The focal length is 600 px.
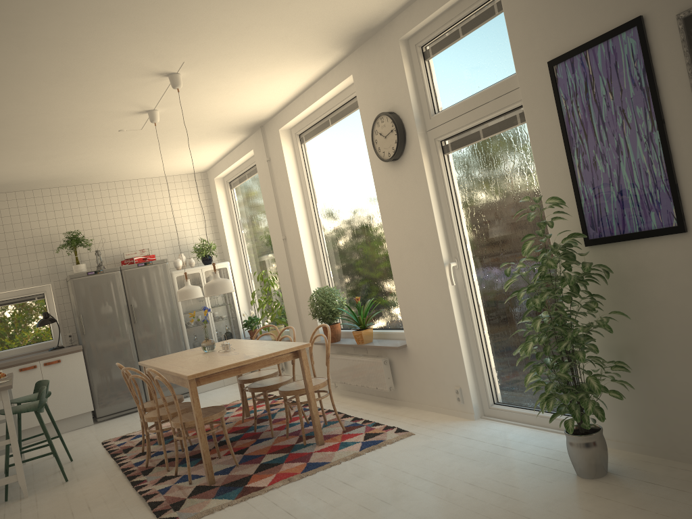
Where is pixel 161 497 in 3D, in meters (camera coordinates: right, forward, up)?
(-1.18, 3.84, -1.55)

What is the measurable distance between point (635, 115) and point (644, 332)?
1057 mm

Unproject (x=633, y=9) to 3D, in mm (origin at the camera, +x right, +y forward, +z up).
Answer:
(1316, 2742, 1122)

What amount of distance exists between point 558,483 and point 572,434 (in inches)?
9.8

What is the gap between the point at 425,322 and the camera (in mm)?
4545

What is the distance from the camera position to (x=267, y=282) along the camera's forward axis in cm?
765

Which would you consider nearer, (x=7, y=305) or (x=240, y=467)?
(x=240, y=467)

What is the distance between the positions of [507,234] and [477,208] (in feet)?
1.00

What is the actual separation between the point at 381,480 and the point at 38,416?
2950 mm

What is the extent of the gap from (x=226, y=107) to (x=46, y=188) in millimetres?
3225

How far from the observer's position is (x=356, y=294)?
573 centimetres

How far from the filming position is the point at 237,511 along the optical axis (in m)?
3.42

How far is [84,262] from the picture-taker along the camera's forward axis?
7.54m

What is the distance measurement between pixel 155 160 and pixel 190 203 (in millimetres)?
1245

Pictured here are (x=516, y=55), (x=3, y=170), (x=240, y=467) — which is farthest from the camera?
(x=3, y=170)

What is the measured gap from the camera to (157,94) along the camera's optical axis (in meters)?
4.85

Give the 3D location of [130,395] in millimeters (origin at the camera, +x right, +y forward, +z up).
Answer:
(-2567, 7147, -1677)

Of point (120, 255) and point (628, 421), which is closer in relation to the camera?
point (628, 421)

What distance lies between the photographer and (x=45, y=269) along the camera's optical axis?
7.32 meters

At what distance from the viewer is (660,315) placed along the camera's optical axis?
9.46 feet

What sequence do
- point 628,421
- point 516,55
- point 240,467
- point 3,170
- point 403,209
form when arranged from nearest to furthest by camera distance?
1. point 628,421
2. point 516,55
3. point 240,467
4. point 403,209
5. point 3,170

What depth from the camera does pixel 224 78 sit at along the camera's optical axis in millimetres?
4782

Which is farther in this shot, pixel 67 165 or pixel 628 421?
pixel 67 165
